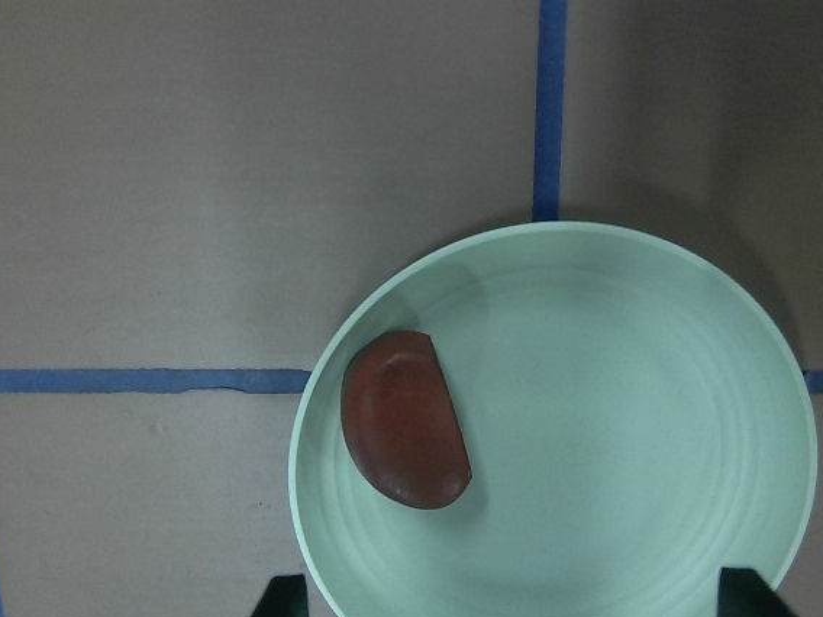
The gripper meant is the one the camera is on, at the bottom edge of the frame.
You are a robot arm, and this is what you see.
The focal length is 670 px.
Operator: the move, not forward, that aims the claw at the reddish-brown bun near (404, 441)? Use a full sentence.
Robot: The horizontal and vertical correction to target the reddish-brown bun near (404, 441) is 3 centimeters left and 2 centimeters up.
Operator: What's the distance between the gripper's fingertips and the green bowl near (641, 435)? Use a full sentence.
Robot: From the fingertips, the distance to the green bowl near (641, 435) comes to 13 centimeters.
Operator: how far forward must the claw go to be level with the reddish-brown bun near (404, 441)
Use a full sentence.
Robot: The approach depth from the fingertips to the reddish-brown bun near (404, 441) is about 7 centimeters.
